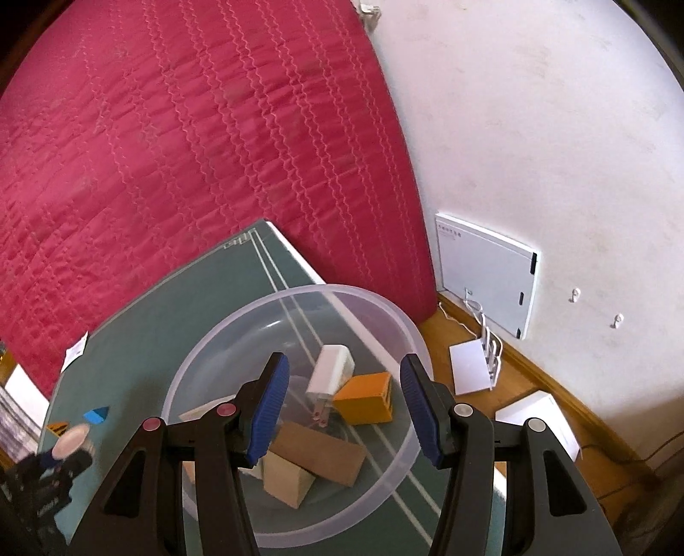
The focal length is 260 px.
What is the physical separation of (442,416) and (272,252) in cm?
41.7

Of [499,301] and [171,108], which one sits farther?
[499,301]

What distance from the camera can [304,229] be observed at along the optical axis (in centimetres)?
71.7

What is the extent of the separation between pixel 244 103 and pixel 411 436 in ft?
2.397

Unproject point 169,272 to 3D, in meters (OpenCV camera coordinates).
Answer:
(-0.469, -0.047, 0.603)

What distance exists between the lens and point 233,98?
492mm

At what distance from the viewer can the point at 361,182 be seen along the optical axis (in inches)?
28.95

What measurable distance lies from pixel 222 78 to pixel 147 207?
38.2 cm

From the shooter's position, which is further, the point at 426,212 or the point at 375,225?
the point at 426,212

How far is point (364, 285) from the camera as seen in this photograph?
881 mm

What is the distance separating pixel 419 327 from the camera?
43.69 inches

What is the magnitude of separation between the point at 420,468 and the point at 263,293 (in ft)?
0.939

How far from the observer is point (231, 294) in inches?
14.66

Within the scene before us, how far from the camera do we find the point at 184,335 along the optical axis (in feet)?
1.074

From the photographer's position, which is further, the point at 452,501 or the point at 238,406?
the point at 238,406

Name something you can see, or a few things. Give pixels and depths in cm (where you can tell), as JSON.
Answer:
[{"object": "white charger", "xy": [331, 372], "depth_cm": 17.3}, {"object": "brown block", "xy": [319, 456], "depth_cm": 13.8}, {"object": "white panel", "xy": [485, 280], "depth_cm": 75.8}, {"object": "clear plastic bowl", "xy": [222, 351]}, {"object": "orange block", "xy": [366, 403], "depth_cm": 14.4}]

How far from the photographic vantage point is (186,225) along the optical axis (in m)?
0.581

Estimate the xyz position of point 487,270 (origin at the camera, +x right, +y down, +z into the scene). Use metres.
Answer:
(0.446, -0.059, 0.727)
